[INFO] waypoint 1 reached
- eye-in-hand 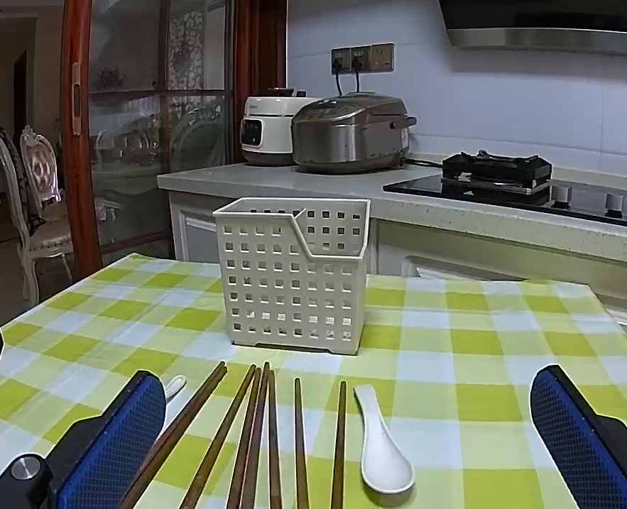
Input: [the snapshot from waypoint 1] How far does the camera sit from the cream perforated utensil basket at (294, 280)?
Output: 0.435 m
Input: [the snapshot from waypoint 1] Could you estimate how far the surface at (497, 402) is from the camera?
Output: 0.351 m
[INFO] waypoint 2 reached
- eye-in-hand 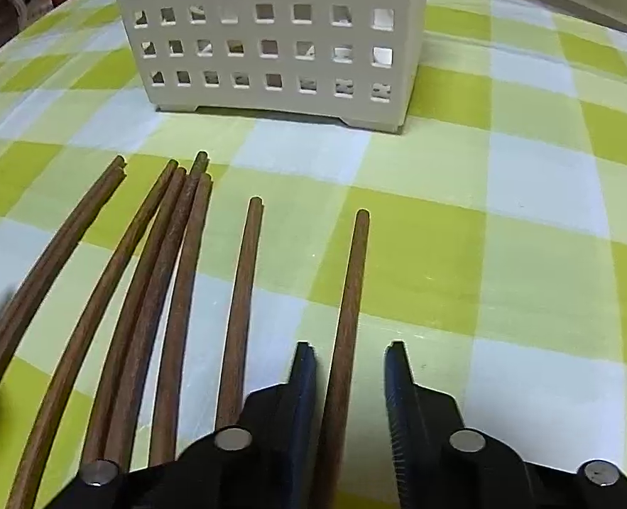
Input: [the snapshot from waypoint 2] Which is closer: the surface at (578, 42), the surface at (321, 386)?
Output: the surface at (321, 386)
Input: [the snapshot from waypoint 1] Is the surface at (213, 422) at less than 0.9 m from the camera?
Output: yes
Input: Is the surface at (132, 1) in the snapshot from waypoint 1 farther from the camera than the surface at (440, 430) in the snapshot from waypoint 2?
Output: yes
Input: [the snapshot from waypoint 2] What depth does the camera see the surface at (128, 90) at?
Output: 0.253 m
